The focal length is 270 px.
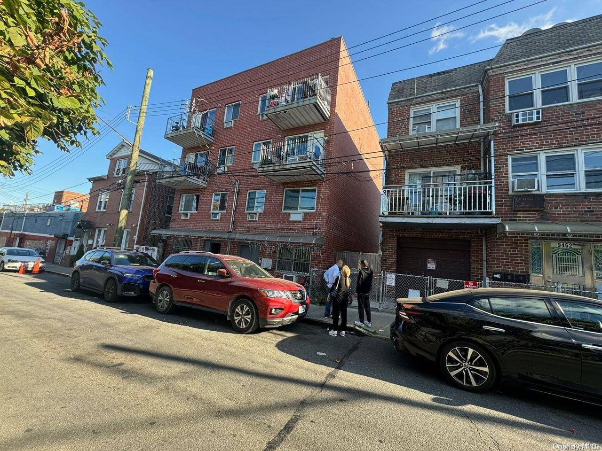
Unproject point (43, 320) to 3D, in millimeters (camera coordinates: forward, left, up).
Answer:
(6238, 5958, -2189)

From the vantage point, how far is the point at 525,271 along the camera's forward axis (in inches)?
345

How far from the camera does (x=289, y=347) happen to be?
538 centimetres

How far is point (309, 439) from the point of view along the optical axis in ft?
8.64

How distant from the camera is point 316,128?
13.7 m

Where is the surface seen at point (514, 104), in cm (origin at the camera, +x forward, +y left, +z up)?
(984, -779, 440)

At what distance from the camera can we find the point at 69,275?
17.1m

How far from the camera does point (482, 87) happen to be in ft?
36.3

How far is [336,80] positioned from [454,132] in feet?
22.6

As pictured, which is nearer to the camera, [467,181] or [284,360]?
[284,360]

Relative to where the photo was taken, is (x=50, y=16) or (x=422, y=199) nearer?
(x=50, y=16)

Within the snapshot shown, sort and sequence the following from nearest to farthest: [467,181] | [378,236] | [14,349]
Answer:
1. [14,349]
2. [467,181]
3. [378,236]

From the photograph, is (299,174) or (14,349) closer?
(14,349)

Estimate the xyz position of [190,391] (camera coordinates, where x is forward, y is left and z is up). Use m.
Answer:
(3.40, 1.39, -2.09)

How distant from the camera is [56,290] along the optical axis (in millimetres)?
10727

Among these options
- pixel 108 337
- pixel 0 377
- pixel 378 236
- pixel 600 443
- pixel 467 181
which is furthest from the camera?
pixel 378 236

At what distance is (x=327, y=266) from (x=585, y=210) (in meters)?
8.87

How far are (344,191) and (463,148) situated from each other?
18.5 feet

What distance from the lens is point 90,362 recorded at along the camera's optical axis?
13.4ft

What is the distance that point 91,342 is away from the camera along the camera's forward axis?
4.98m

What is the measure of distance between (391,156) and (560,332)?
9.34 meters

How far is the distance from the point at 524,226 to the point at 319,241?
6.99 meters

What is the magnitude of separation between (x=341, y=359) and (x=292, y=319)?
5.67ft
